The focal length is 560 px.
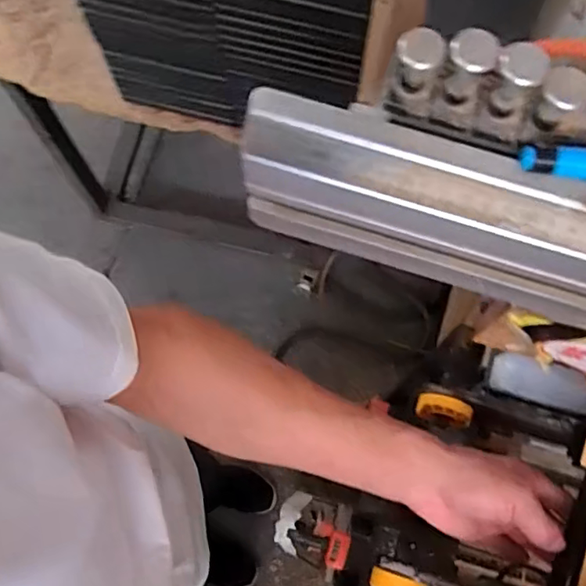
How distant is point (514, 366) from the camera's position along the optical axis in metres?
0.49

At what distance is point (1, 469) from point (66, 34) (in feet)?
3.26

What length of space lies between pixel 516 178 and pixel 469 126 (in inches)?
1.28

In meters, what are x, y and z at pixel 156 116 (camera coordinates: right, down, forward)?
(-0.225, -0.284, 0.986)

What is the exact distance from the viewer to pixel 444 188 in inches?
10.66

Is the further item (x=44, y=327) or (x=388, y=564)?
(x=388, y=564)

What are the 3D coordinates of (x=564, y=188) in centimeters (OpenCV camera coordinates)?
(12.2, -4.5, 26.1)

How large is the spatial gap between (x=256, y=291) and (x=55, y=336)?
1.35 m

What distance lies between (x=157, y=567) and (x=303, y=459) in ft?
0.45

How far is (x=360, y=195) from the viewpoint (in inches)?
11.11

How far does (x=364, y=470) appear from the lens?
411 millimetres

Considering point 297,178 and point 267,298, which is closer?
point 297,178

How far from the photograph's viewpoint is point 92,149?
1610 millimetres

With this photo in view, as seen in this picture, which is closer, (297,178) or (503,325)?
(297,178)

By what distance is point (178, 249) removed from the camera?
1.64 m

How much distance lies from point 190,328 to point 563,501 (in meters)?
0.33

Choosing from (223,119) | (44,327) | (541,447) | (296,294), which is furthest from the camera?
(296,294)

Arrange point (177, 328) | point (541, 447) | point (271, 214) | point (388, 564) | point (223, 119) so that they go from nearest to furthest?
point (271, 214), point (177, 328), point (388, 564), point (541, 447), point (223, 119)

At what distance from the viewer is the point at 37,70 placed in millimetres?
1032

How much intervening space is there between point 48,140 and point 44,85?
0.30 m

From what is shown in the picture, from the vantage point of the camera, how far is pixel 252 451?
42.0 centimetres

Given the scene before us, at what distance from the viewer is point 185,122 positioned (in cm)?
97.6

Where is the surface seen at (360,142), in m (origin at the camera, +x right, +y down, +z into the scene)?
(0.031, -0.067, 0.271)
